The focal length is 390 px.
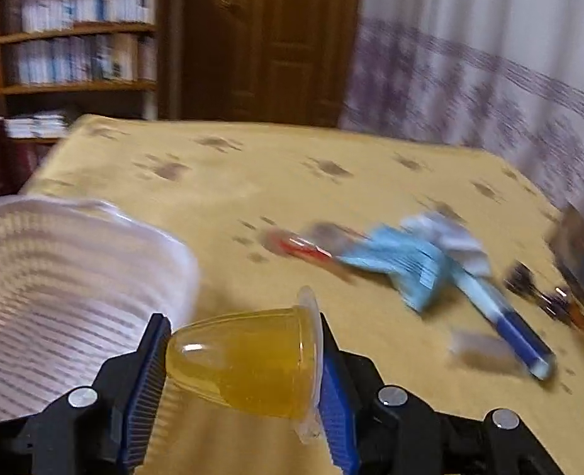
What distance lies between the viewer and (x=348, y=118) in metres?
1.624

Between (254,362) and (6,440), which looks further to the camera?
(254,362)

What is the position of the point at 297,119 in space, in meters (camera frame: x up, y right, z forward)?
(0.569, 0.035, 1.823)

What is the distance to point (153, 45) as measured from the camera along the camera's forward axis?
1382 millimetres

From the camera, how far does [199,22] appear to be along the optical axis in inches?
60.01

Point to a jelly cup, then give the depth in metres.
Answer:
(248, 362), 0.102 metres

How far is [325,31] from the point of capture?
1.608 m

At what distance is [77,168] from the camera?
390 millimetres

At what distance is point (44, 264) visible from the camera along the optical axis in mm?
235

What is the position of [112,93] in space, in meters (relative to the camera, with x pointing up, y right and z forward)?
(0.670, -0.814, 1.564)

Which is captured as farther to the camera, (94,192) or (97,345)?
(94,192)

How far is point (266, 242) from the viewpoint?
1.200ft

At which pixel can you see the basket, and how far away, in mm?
(31,299), 232 mm

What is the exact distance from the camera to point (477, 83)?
930 millimetres

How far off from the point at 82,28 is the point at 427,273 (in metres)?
1.649

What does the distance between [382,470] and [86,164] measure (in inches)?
17.52

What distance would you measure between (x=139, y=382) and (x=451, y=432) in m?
0.072

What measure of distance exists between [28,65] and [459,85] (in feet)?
5.836

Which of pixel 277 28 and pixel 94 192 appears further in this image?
pixel 277 28

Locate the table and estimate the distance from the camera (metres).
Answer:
(365, 192), 0.482 metres
